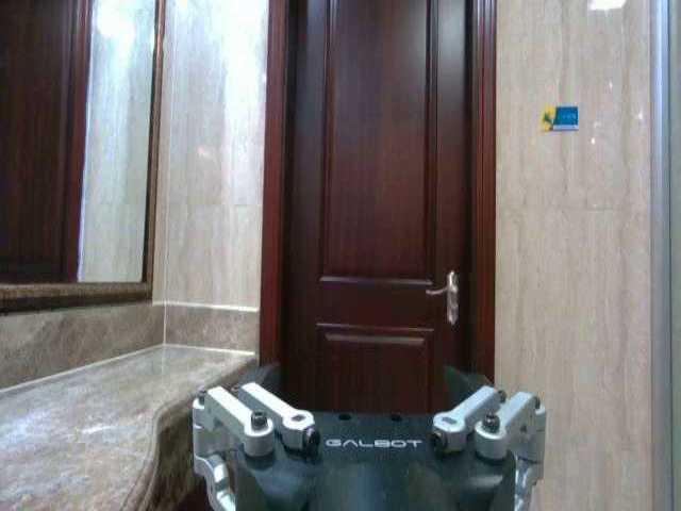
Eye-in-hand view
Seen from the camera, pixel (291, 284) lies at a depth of 52in.
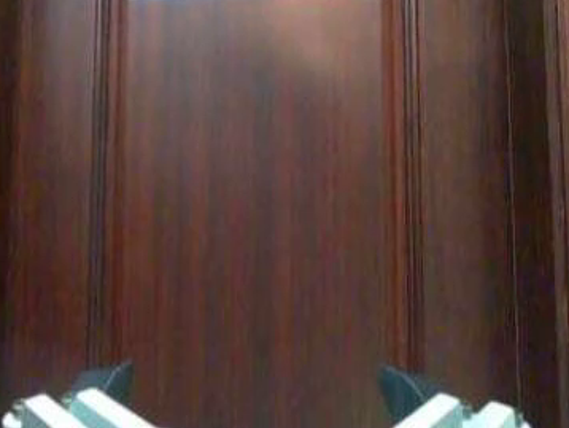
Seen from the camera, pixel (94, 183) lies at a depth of 27in.
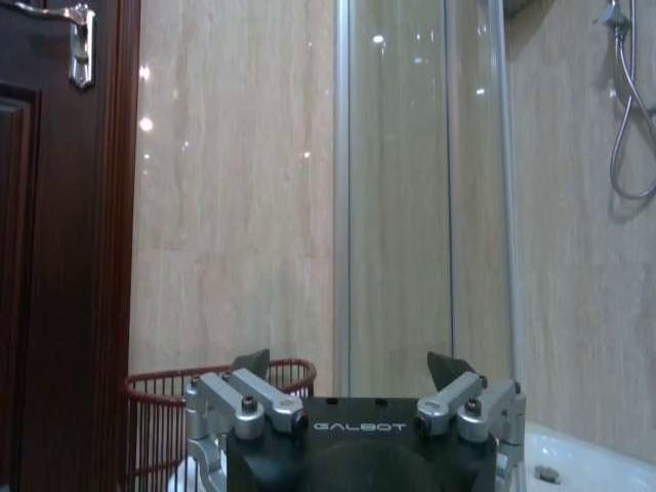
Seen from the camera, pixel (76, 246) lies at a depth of 29in.
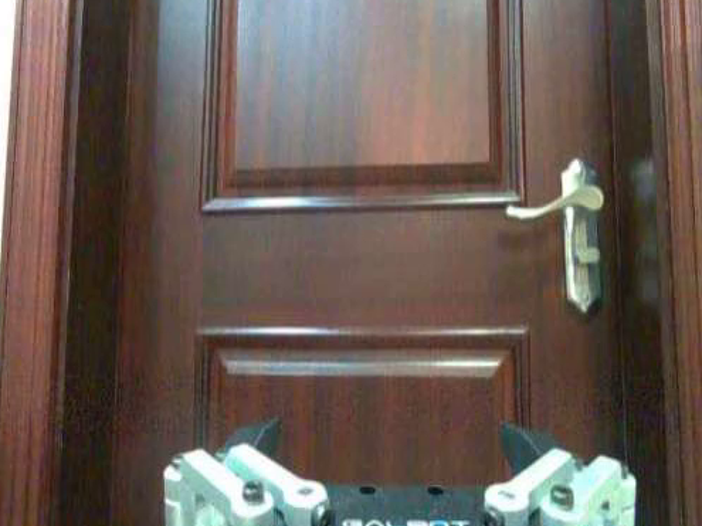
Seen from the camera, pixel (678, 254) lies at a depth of 18in.
